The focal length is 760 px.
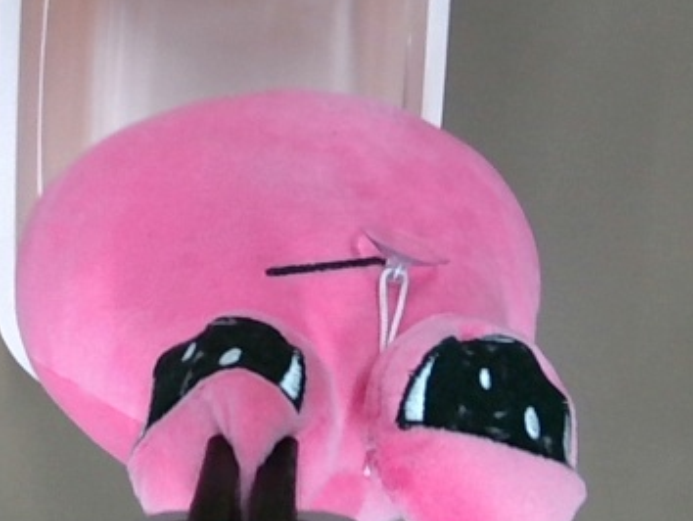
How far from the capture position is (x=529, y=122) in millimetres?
559

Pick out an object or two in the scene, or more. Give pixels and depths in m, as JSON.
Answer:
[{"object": "toy", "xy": [278, 259], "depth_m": 0.206}]

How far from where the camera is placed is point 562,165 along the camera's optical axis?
0.568 meters

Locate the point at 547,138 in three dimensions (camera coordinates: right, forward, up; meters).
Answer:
(0.147, 0.563, 0.091)

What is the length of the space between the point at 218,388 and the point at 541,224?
0.449 metres

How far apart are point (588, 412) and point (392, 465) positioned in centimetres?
47.5

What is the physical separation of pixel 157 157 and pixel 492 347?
0.111 meters

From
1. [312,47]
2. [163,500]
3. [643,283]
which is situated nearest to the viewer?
[163,500]

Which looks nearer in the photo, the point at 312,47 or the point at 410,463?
the point at 410,463

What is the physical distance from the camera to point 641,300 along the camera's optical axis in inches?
23.55

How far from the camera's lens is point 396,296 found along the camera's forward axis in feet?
0.663

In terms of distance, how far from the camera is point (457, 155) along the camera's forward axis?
0.249 metres

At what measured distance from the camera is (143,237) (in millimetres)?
211

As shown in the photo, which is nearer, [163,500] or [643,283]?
[163,500]

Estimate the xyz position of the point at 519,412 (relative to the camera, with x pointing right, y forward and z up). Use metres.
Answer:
(0.039, 0.175, -0.034)

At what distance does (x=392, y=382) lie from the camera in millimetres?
180

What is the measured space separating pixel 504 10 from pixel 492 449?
43.9 centimetres

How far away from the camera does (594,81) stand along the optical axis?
55.9cm
